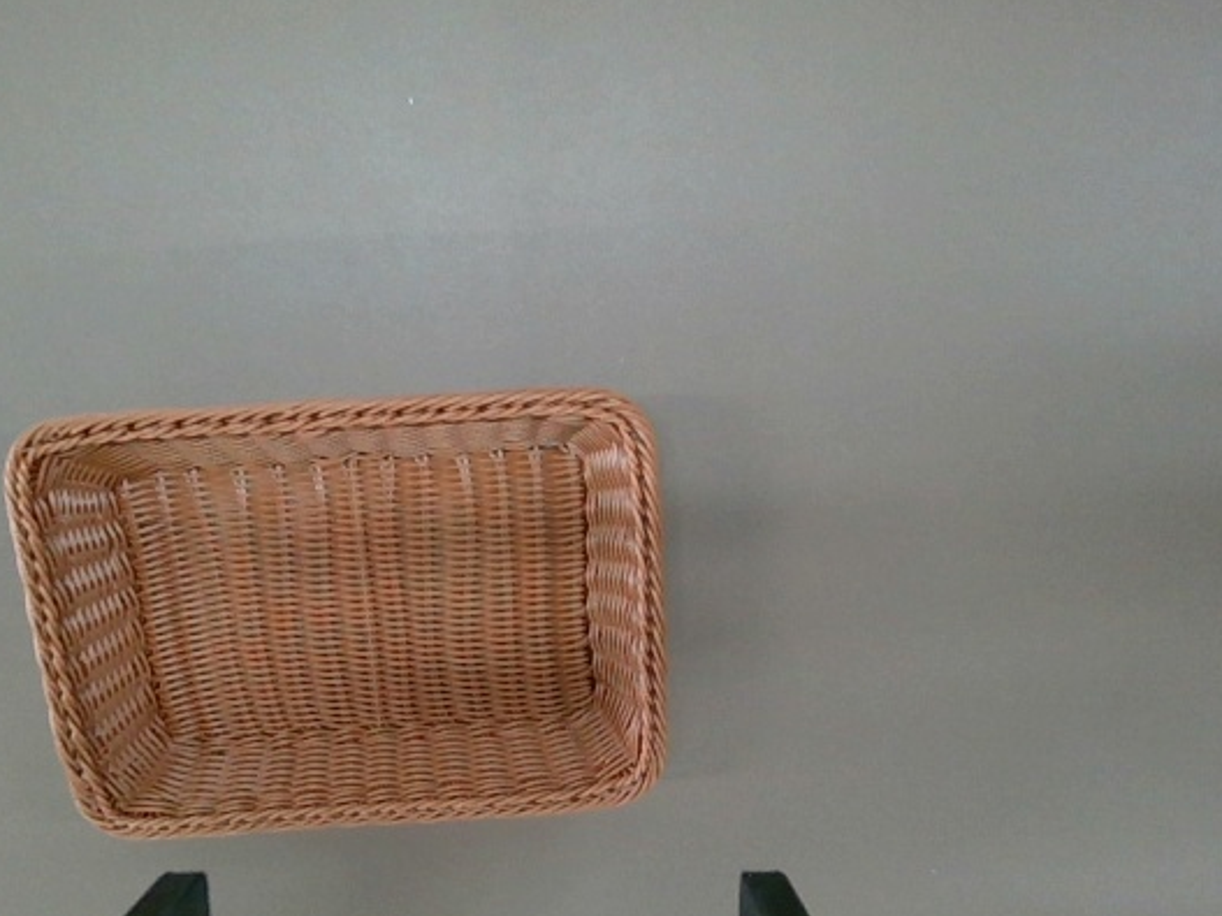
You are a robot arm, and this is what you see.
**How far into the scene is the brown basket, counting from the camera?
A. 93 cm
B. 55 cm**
B.

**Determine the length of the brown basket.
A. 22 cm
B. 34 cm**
B.

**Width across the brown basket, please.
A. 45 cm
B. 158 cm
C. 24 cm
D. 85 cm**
C.

